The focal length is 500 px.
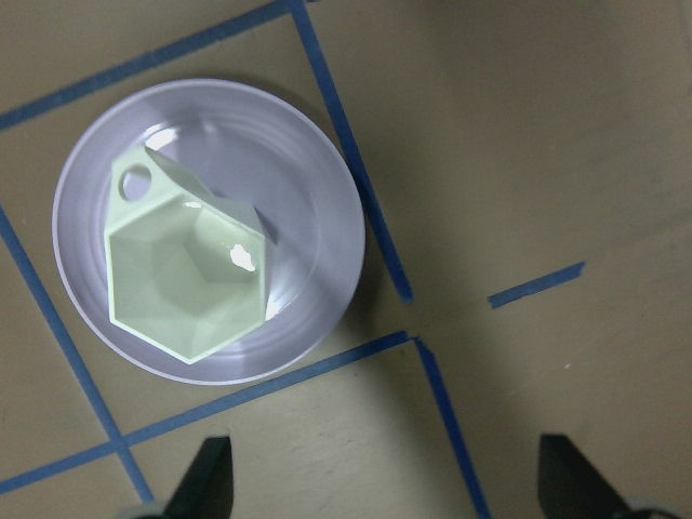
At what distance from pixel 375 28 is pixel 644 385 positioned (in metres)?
0.33

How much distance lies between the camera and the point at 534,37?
0.33 meters

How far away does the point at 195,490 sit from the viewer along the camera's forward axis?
0.12 m

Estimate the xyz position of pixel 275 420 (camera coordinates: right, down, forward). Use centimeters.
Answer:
(-5.7, 12.2, 37.8)

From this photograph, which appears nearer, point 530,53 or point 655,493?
point 530,53

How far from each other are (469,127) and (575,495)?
0.27m

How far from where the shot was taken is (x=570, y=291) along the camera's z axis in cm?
36.6

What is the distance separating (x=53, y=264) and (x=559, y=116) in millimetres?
365

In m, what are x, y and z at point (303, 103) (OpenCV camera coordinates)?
(-0.032, -0.103, 0.333)

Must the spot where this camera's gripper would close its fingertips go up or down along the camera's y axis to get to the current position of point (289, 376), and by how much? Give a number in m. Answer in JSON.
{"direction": "down", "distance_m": 0.029}

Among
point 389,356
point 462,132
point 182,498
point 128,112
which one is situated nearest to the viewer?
point 182,498

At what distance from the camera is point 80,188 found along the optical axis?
1.056ft

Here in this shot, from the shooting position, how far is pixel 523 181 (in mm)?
349

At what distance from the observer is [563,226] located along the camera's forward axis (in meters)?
0.36

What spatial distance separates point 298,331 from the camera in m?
0.35

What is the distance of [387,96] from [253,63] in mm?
91

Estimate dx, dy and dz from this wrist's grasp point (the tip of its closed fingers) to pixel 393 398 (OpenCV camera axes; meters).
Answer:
(0.020, 0.047, 0.217)

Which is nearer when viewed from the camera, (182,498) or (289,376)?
(182,498)

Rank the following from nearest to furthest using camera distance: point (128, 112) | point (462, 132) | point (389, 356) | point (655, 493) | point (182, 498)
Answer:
point (182, 498)
point (128, 112)
point (462, 132)
point (389, 356)
point (655, 493)

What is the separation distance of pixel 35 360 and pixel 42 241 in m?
0.09

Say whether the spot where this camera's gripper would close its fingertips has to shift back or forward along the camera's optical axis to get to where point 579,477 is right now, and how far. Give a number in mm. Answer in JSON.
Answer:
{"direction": "back", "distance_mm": 40}

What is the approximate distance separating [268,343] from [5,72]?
0.811 ft

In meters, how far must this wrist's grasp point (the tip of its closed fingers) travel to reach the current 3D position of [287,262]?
0.20

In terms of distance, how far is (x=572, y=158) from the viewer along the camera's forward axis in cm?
34.7

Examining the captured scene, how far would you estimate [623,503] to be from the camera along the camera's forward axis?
4.43 inches

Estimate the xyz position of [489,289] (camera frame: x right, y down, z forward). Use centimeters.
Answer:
(10.1, 2.2, 36.3)

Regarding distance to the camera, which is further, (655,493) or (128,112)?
(655,493)
